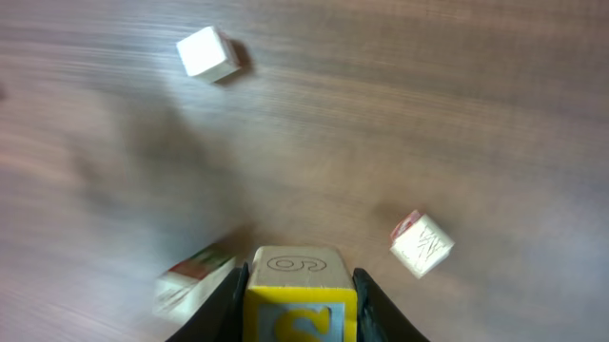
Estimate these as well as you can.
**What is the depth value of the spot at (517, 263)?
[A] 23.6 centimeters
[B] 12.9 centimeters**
A

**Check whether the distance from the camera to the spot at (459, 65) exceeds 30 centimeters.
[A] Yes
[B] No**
B

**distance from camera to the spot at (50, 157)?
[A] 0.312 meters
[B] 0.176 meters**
A

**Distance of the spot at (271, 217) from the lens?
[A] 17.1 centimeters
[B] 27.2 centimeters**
B

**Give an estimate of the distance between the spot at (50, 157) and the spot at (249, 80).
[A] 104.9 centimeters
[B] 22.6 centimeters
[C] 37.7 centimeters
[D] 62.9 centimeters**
B

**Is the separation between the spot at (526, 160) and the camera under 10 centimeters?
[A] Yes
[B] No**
B

